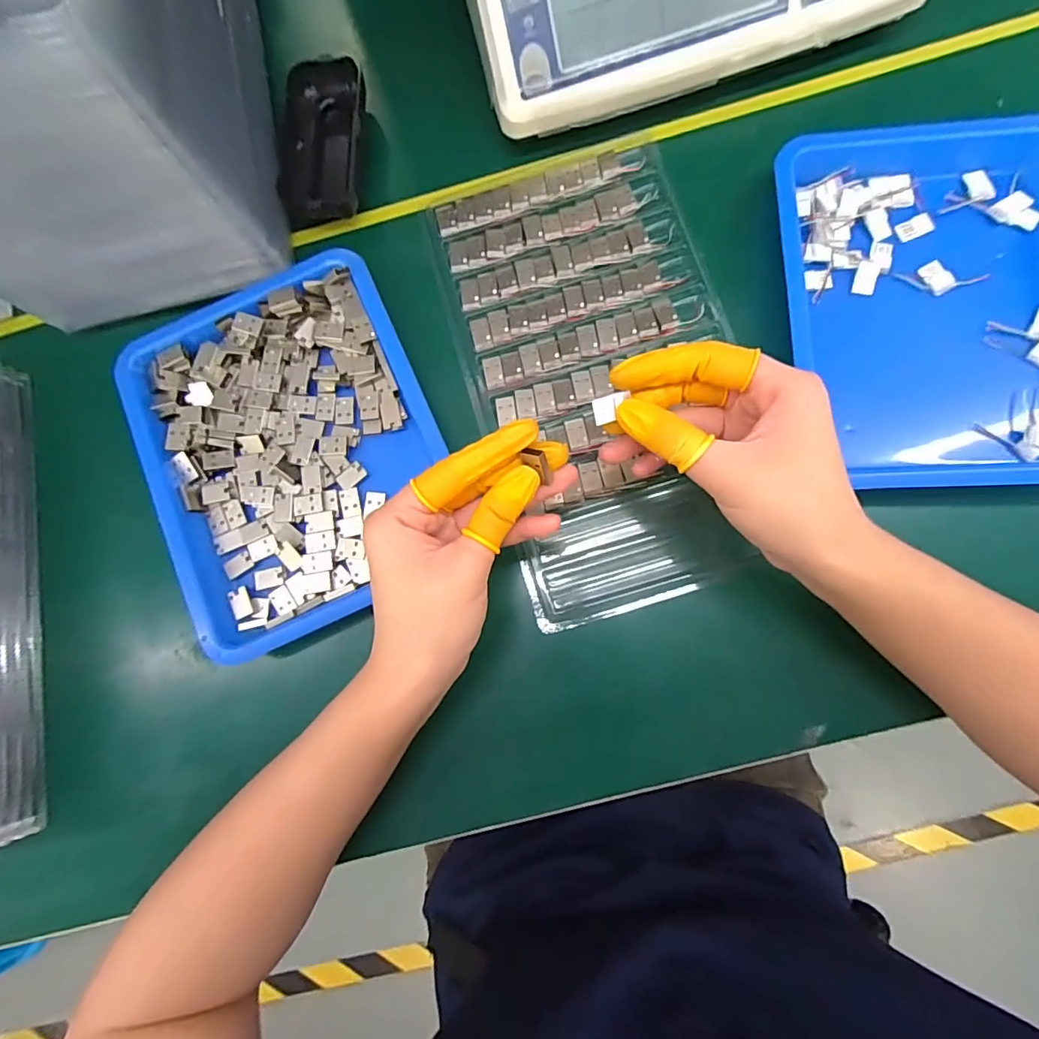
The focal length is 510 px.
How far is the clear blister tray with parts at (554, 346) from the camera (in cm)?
31.6
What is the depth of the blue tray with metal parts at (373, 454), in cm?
31.4
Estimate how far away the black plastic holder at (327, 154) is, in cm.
34.6
